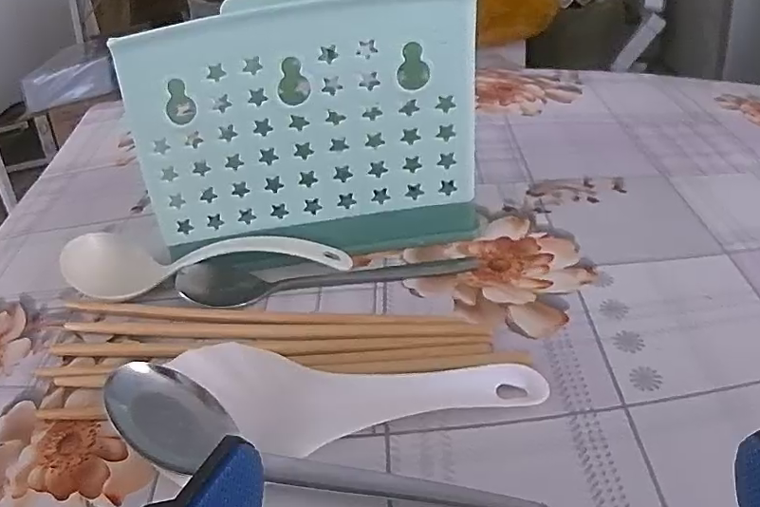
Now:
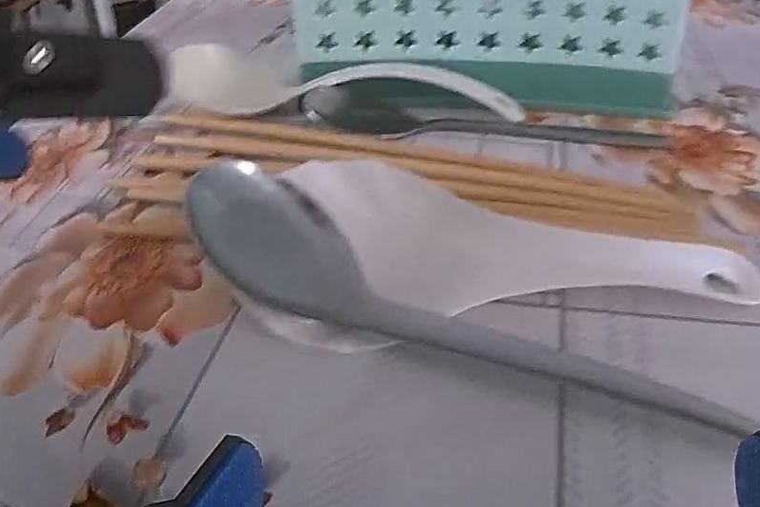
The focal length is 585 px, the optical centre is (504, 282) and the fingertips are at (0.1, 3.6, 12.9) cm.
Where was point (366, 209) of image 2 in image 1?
[233, 383]
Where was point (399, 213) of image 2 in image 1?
[257, 382]
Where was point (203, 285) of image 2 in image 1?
[128, 456]
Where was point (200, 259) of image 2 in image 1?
[122, 437]
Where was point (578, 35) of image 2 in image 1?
[384, 187]
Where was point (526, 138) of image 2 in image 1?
[354, 284]
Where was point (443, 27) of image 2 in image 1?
[273, 201]
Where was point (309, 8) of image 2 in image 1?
[165, 200]
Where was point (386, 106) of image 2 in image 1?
[241, 274]
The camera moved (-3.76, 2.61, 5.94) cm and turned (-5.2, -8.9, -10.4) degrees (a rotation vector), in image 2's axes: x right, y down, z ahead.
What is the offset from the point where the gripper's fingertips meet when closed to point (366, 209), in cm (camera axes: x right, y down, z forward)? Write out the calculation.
In image 1: (233, 383)
Lens distortion: too large to triangulate
Depth ≈ 18.3 cm
Right of the camera = (x − centre x) × depth ÷ focal length = (366 − 504) × 18.3 ÷ 585 = -4.3 cm
Down from the camera = (y − centre y) × depth ÷ focal length = (209 − 282) × 18.3 ÷ 585 = -2.3 cm
Offset = (right, down, depth) − fingertips = (-4.3, -2.3, 18.3) − (0.1, 3.6, 12.9) = (-4.4, -5.9, 5.4) cm
Between the fingers? no
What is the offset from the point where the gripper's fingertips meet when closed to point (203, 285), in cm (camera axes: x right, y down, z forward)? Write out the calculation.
In image 1: (128, 456)
Lens distortion: too large to triangulate
Depth ≈ 17.3 cm
Right of the camera ≈ -9.9 cm
Down from the camera ≈ 0.1 cm
Offset = (right, down, depth) − fingertips = (-9.9, 0.1, 17.3) − (0.1, 3.6, 12.9) = (-10.0, -3.5, 4.4) cm
Between the fingers? no
